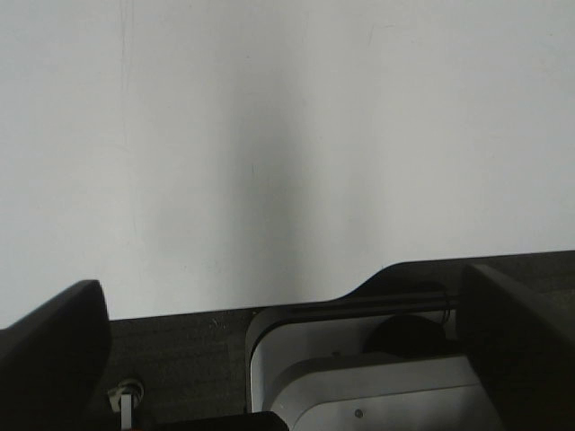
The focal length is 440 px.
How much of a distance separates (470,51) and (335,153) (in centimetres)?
13.2

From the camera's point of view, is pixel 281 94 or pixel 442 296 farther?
pixel 442 296

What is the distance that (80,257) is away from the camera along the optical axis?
30.0 cm

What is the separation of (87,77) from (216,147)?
9.6 cm

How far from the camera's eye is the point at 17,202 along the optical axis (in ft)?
0.96

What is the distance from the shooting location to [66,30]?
0.30 metres

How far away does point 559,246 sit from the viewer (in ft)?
1.17

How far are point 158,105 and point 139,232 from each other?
0.09 metres

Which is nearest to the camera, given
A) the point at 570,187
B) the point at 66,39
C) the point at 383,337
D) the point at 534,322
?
the point at 534,322

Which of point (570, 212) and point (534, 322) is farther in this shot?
point (570, 212)

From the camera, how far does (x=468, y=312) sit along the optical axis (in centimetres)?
11.6

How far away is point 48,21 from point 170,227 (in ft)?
0.51

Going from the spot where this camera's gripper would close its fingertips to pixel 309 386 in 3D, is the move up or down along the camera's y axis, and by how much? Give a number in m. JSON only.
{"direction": "down", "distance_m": 0.191}

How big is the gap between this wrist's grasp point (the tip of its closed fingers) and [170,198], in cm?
20.7

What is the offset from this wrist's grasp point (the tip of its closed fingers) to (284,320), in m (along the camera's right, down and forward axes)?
(-0.003, 0.176, 0.622)

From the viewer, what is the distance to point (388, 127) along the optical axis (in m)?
0.33

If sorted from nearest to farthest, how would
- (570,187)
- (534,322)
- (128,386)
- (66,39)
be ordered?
(534,322) → (66,39) → (570,187) → (128,386)

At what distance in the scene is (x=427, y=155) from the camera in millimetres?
339

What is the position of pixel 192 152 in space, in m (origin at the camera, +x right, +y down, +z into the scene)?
(-0.065, -0.031, 0.311)

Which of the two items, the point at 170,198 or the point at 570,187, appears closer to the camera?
the point at 170,198

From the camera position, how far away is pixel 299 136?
0.32 metres

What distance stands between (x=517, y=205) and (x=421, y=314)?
0.47 meters

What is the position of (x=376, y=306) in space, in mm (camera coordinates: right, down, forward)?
(158, 192, 772)

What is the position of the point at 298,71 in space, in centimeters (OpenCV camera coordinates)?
(0.9, -9.0, 32.2)

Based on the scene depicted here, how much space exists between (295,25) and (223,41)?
0.05 metres

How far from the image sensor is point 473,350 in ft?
0.37

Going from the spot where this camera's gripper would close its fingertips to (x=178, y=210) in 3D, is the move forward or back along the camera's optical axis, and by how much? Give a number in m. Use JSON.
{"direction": "forward", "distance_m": 0.189}
